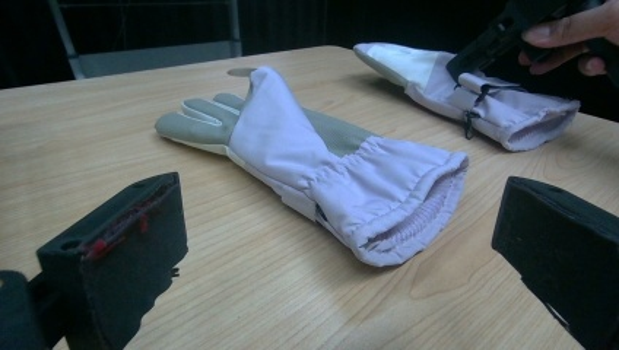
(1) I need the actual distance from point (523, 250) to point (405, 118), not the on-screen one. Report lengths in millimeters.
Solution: Point (523, 250) and point (405, 118) sit about 273 mm from each other.
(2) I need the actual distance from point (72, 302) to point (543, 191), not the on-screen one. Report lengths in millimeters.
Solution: Point (72, 302) and point (543, 191) sit about 104 mm from each other.
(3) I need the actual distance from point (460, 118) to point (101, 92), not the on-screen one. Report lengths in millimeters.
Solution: Point (460, 118) and point (101, 92) sit about 415 mm from each other.
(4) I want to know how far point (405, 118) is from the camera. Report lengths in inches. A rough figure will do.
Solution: Looking through the camera, point (405, 118) is about 13 in away.
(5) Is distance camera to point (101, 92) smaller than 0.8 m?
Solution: yes
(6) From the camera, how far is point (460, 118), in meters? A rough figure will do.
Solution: The camera sees point (460, 118) at a depth of 0.33 m.
